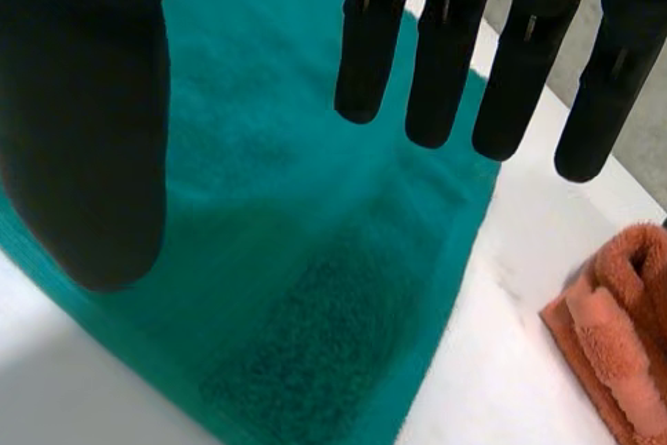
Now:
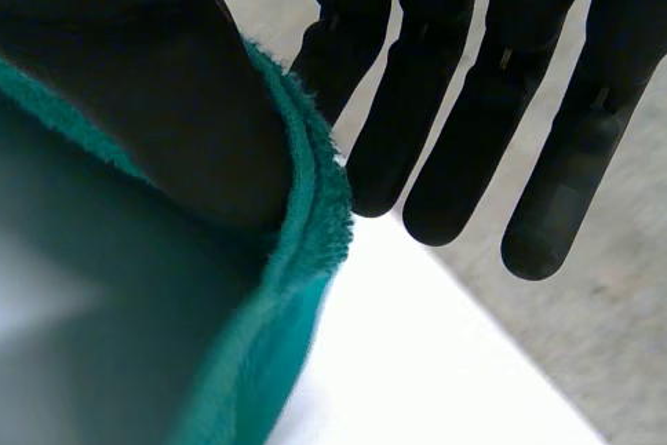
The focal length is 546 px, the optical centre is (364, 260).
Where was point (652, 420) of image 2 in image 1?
out of view
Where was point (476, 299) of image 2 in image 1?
[561, 99]
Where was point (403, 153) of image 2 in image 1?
moved
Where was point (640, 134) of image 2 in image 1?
out of view
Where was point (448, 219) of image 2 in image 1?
moved
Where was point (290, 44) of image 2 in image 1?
out of view
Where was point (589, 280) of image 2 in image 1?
out of view
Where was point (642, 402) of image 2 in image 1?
out of view
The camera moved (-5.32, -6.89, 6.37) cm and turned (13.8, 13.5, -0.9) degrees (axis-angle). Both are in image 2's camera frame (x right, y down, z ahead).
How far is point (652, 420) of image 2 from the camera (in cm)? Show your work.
Match in image 1: out of view, so can't triangulate
Depth ≈ 57.6 cm
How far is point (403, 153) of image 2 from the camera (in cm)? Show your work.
Match in image 1: it moved, so can't triangulate
Depth ≈ 13.4 cm
